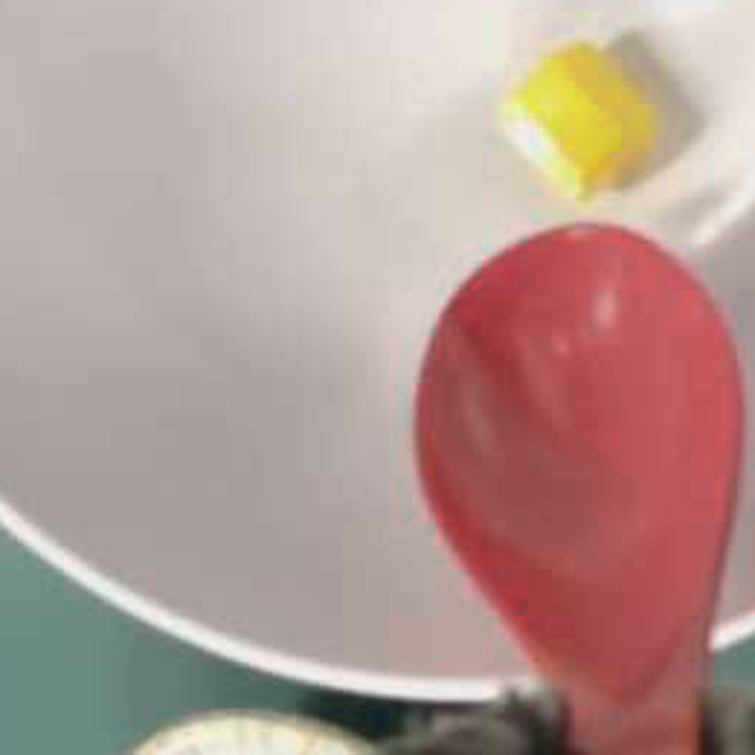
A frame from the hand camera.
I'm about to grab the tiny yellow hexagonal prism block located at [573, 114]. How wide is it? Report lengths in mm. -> The span of the tiny yellow hexagonal prism block located at [573, 114] from edge to edge is 16 mm.
